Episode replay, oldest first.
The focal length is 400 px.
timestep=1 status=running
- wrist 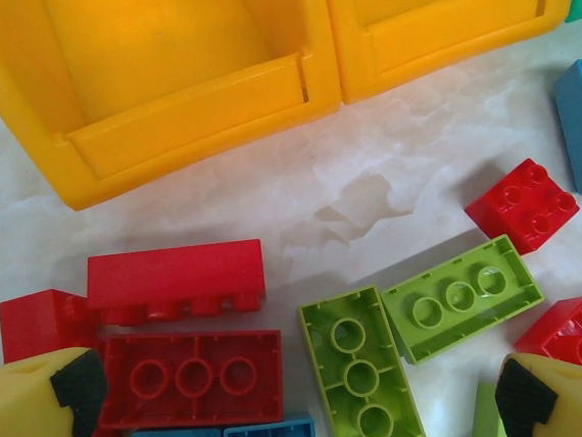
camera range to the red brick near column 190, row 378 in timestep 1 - 147 mm
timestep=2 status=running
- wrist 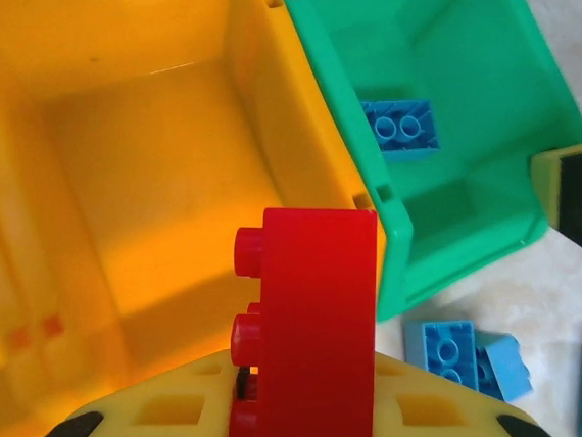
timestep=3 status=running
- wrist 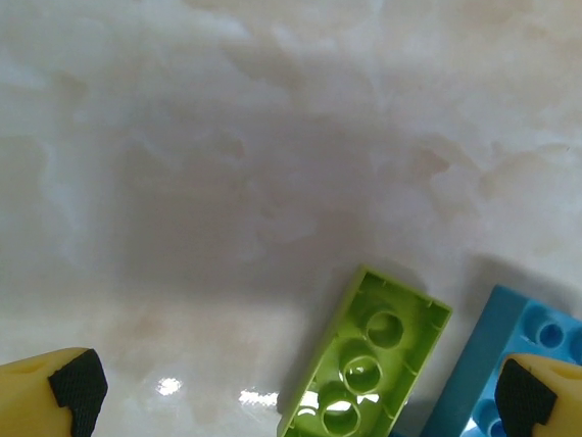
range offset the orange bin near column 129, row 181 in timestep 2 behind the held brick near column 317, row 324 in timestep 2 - 152 mm
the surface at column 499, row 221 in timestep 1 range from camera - 176 mm
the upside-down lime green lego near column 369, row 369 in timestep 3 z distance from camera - 131 mm
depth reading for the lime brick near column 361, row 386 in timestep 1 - 151 mm
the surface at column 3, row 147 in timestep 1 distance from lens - 193 mm
